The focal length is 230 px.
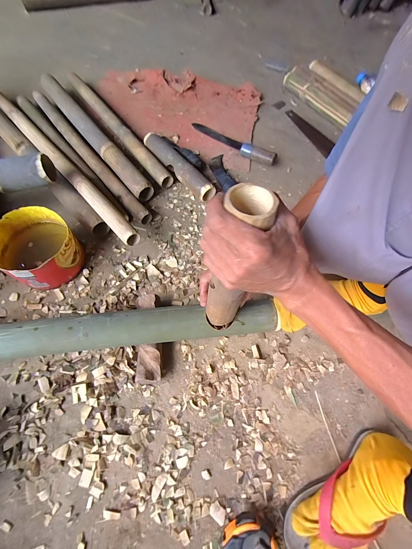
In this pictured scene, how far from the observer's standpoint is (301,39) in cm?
104.7

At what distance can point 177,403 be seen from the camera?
16.88 inches

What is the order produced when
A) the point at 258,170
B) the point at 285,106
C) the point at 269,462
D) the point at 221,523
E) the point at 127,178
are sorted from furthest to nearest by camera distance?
1. the point at 285,106
2. the point at 258,170
3. the point at 127,178
4. the point at 269,462
5. the point at 221,523

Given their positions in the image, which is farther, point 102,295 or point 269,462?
point 102,295

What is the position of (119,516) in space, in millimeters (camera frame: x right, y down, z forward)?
(-130, 365, 354)

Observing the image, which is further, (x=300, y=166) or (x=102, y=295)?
(x=300, y=166)

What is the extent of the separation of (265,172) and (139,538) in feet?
2.707

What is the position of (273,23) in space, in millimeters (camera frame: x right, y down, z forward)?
(315, -1173, 1096)

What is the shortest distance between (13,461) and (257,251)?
0.507m

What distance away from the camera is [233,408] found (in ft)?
1.424

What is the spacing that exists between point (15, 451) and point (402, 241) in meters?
0.618

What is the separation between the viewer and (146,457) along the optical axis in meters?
0.391

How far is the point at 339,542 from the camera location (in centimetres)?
33.3

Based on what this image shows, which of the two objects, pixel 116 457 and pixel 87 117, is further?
pixel 87 117

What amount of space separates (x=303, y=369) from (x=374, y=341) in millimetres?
297

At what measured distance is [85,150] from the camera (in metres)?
0.662

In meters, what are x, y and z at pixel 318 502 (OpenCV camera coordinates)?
(0.169, 0.342, 0.352)

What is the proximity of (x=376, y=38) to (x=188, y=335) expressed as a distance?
1531 millimetres

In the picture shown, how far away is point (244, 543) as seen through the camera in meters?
0.327

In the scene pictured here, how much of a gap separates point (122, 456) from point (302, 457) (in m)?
0.306

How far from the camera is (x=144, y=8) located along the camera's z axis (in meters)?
1.147

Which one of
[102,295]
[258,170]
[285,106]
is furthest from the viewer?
[285,106]

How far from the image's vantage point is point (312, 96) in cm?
81.7
